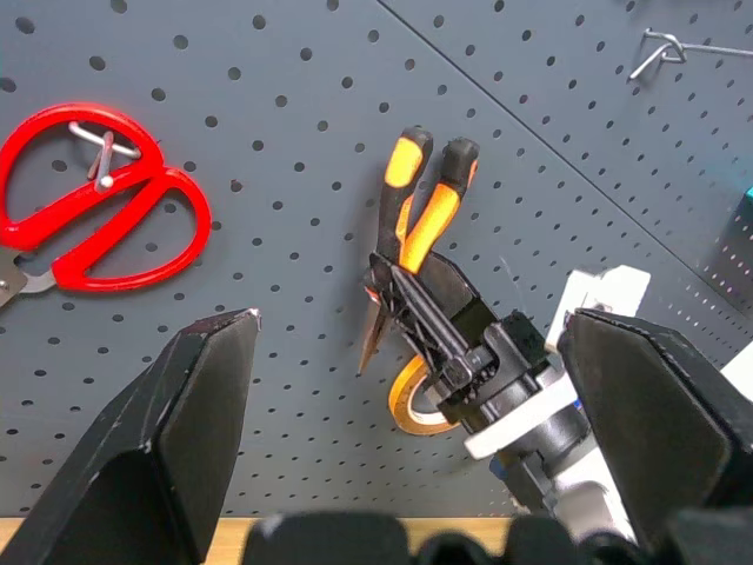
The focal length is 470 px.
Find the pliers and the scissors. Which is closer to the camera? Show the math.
Pliers: at (404, 244), depth ≈ 26.7 cm
Scissors: at (21, 236), depth ≈ 20.8 cm
Compare the depths: 20.8 < 26.7
Closer: scissors
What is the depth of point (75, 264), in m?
0.23
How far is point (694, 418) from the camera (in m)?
0.07
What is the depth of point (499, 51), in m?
0.25
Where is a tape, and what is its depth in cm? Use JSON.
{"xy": [414, 423], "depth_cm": 39.3}
